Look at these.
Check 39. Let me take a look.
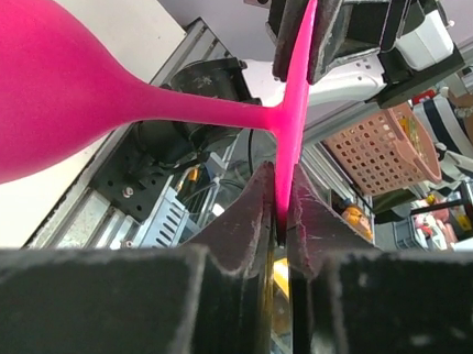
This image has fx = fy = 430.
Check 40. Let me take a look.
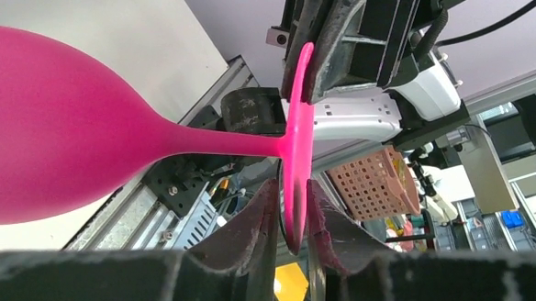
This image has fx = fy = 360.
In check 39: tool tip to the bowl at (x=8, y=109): 8 cm.
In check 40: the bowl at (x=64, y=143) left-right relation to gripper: Left.
